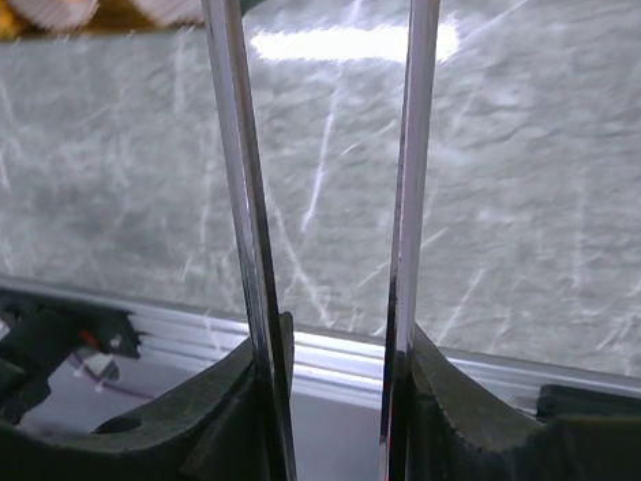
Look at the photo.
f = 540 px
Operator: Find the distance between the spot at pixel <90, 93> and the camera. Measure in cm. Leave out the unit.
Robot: 39.6
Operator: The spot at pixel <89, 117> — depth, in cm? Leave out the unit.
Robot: 41.1
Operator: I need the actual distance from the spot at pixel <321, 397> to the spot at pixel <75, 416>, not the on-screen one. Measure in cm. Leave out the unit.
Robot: 45.8
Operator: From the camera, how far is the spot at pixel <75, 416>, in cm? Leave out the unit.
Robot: 79.5
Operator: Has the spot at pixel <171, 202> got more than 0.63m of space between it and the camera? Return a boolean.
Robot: False
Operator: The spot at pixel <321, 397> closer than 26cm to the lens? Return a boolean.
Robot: False
